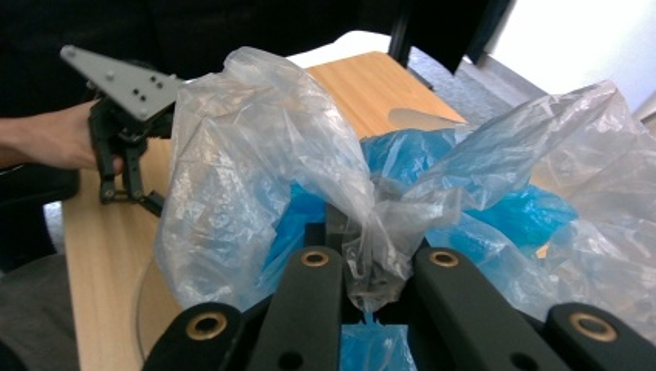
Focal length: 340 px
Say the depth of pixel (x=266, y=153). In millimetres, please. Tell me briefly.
Seen from the camera, pixel (x=266, y=153) lies at a depth of 116 mm.
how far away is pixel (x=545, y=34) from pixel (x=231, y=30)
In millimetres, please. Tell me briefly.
Taking depth into account, pixel (x=231, y=30) and pixel (x=545, y=34) are 1453 mm apart.
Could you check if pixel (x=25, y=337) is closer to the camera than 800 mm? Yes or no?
yes
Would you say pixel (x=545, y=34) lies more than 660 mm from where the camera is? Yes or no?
yes
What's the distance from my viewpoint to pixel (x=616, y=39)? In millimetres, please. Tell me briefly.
The z-distance from the camera to pixel (x=616, y=39) is 1373 mm.
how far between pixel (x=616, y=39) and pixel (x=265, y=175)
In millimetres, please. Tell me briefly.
Pixel (x=265, y=175) lies at a distance from pixel (x=616, y=39) of about 1848 mm.
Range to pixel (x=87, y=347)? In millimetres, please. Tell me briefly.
From where the picture was taken, pixel (x=87, y=347) is about 326 mm away.
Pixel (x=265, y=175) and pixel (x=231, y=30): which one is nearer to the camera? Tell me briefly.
Measured from the camera, the closer of pixel (x=265, y=175) and pixel (x=231, y=30) is pixel (x=265, y=175).
